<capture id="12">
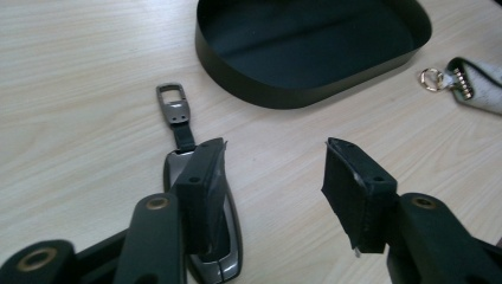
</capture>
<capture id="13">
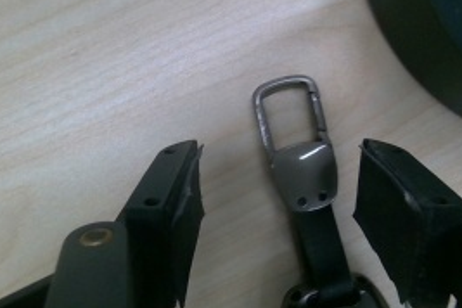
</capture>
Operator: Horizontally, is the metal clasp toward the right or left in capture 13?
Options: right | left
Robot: right
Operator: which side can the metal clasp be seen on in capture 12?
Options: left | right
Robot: left
